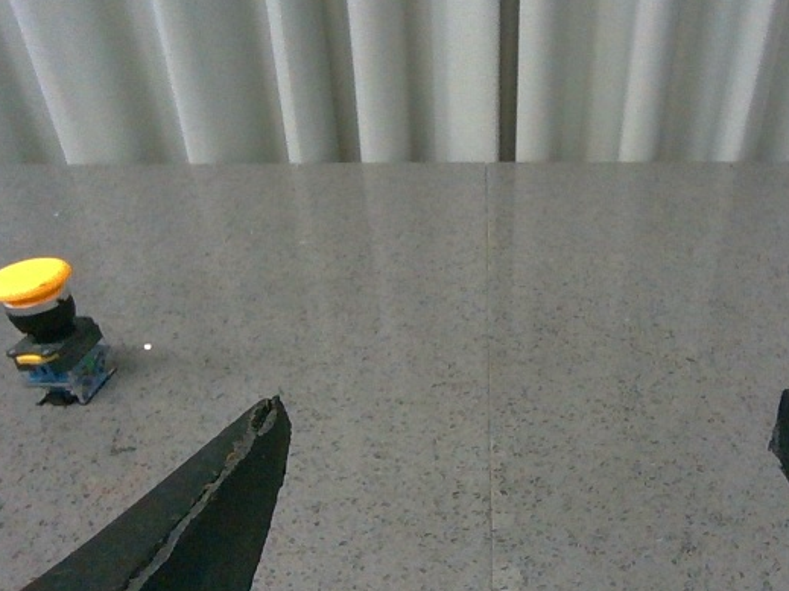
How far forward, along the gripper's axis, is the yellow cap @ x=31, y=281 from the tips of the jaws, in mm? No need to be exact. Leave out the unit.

193

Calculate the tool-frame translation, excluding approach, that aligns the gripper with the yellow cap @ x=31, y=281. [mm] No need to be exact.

left 236, then down 89

